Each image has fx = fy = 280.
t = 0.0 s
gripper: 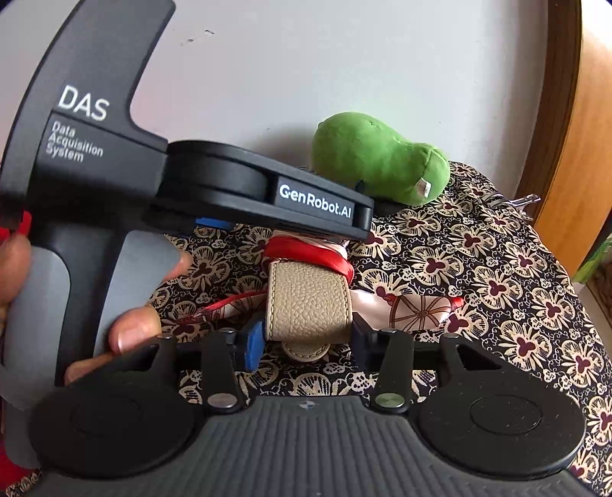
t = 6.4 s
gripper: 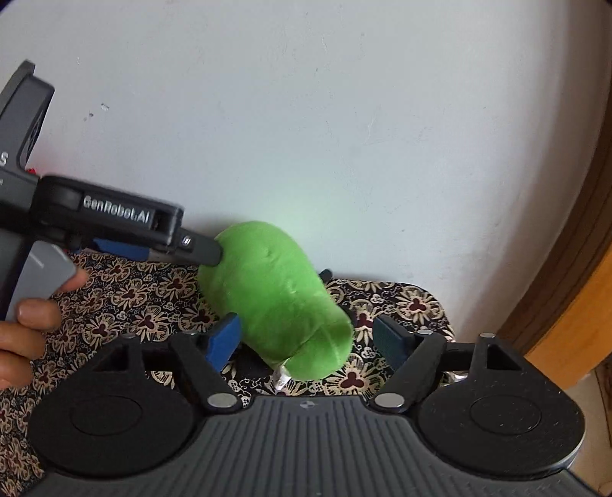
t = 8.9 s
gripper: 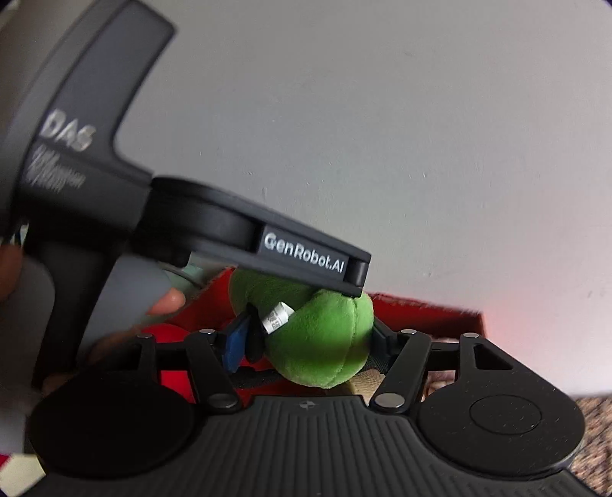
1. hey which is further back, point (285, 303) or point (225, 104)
Point (225, 104)
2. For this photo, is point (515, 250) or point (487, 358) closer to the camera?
Point (487, 358)
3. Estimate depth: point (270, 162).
30.2 cm
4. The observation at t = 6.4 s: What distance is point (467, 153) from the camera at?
21.8 cm
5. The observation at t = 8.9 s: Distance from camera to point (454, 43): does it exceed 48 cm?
No
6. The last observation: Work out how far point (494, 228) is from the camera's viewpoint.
25.4 cm
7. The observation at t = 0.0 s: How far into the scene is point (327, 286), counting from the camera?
14.0 cm
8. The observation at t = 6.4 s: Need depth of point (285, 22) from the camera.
16.9 cm
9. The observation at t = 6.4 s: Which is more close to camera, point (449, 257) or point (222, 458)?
Point (222, 458)
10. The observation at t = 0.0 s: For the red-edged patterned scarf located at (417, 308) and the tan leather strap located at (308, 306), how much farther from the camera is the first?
2.6 cm
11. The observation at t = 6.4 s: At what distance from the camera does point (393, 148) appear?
23.1 cm
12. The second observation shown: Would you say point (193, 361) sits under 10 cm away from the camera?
Yes
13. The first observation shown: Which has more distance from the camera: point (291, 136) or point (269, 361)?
Point (291, 136)
